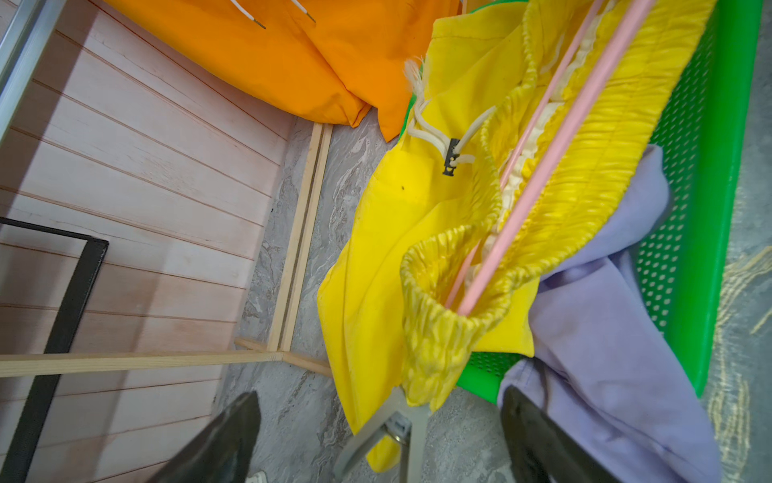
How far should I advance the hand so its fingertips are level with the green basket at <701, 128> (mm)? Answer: approximately 146 millimetres
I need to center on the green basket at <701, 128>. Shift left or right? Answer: right
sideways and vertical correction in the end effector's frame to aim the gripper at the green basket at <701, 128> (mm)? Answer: right 230 millimetres, up 72 millimetres
